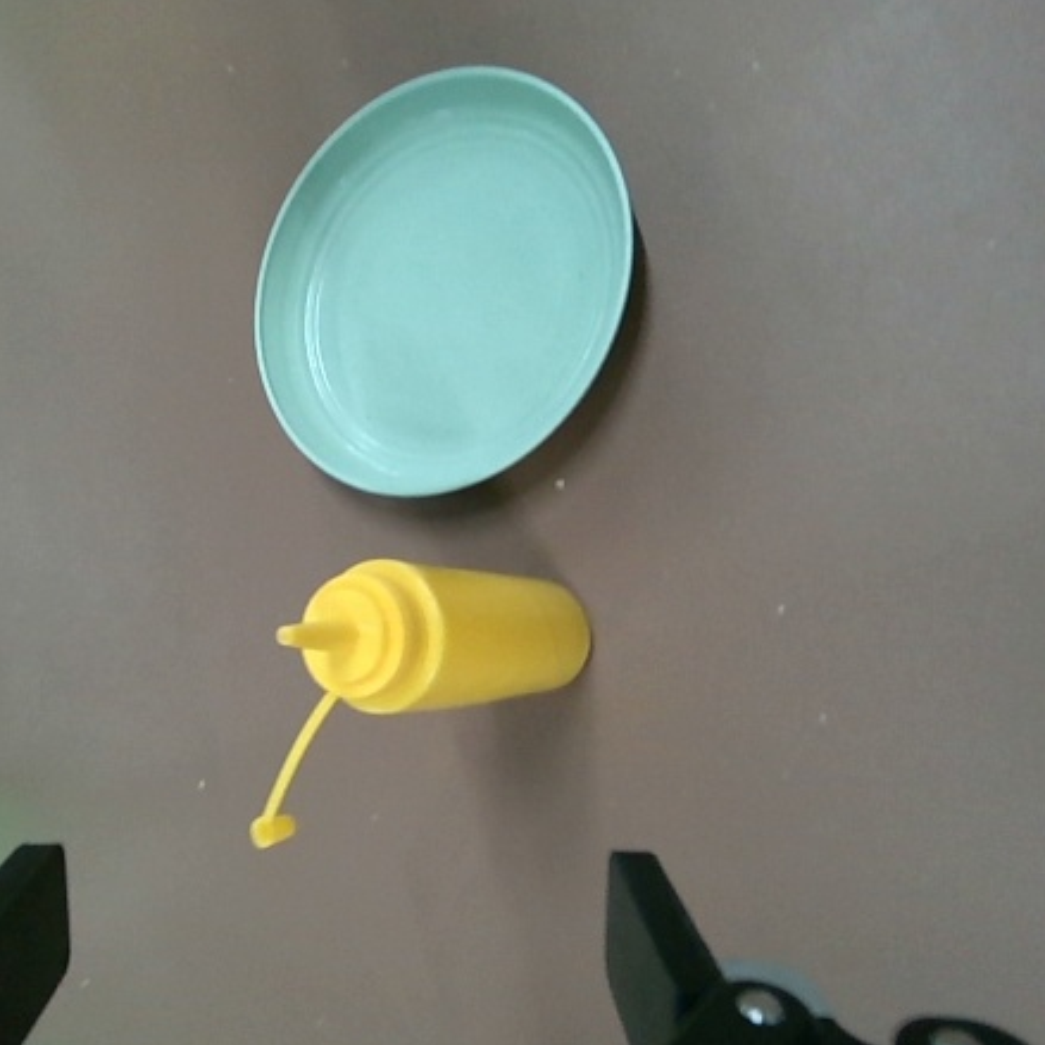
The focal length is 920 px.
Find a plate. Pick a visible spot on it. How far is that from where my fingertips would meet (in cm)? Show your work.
Where the fingertips would meet: at (345, 870), depth ≈ 16.4 cm
Plate: at (443, 274), depth ≈ 44.1 cm
Ahead = object depth − fingertip depth = 44.1 − 16.4 = 27.7 cm
Right of the fingertips ≈ 2.9 cm
Down from the fingertips ≈ -18.4 cm
Straight-line distance = √(ahead² + right² + down²) = √(27.7² + 2.9² + (-18.4)²) = 33.4 cm
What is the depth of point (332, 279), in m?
0.473
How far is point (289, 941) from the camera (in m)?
0.463
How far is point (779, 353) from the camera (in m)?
0.363
